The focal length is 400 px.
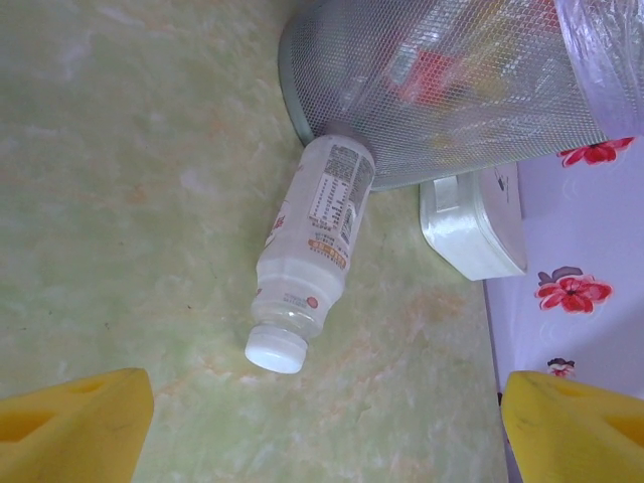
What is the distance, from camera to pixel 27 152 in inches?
8.03

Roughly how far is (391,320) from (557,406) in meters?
0.395

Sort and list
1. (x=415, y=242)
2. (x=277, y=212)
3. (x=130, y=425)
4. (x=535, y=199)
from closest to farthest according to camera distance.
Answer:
(x=130, y=425) → (x=277, y=212) → (x=415, y=242) → (x=535, y=199)

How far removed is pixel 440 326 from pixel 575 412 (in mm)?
519

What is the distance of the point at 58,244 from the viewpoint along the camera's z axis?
0.208 meters

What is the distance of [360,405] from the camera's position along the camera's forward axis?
0.385 m

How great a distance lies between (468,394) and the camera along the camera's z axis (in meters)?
0.596

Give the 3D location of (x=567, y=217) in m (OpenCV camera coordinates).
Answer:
(0.463, -0.044, 0.741)

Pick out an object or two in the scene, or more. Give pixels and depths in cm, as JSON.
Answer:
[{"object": "bin", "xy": [443, 91], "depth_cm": 31.0}, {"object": "white lidded box", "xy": [473, 226], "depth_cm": 52.8}]

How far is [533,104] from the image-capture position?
29.2 cm

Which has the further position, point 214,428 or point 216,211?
point 216,211

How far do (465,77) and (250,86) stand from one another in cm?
17.9

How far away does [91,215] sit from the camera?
0.731 ft

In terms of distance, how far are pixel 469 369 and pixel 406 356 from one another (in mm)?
208

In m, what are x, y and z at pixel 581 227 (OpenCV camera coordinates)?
(0.478, -0.025, 0.723)

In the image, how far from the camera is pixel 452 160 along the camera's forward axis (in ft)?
1.213

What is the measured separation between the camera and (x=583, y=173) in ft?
2.412
